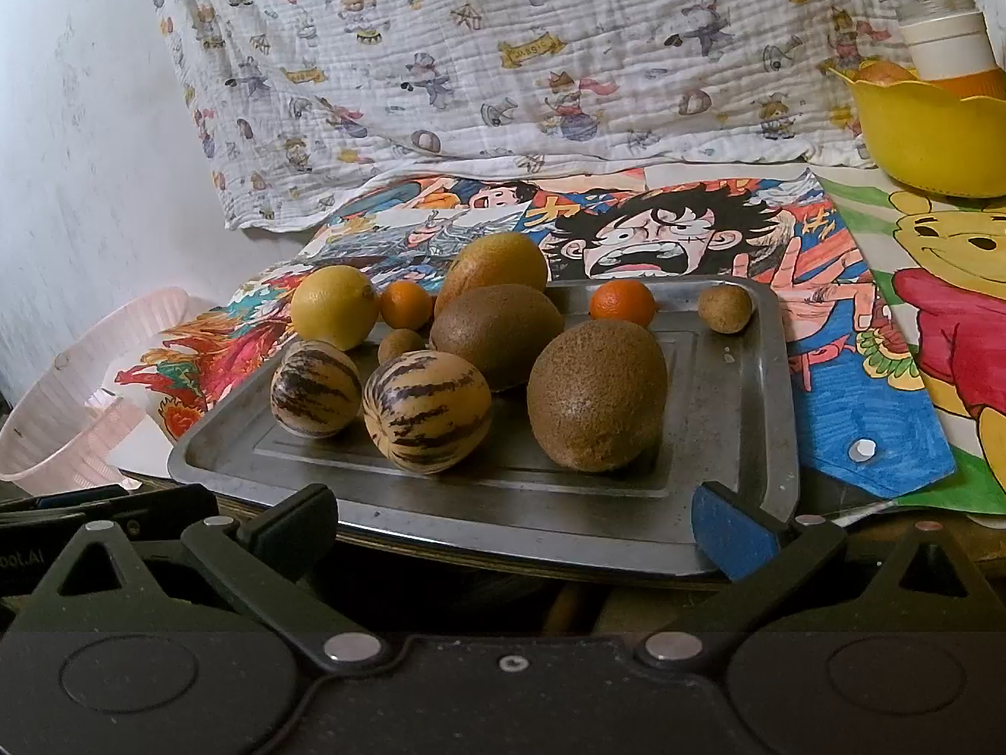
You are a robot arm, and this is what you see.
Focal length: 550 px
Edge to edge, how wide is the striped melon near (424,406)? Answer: 5.0 centimetres
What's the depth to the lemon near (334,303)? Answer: 32.6 centimetres
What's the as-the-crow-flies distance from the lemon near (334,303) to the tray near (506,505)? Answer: 18.6 centimetres
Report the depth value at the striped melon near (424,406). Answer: 20.0 centimetres
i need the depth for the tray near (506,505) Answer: 20.5 centimetres
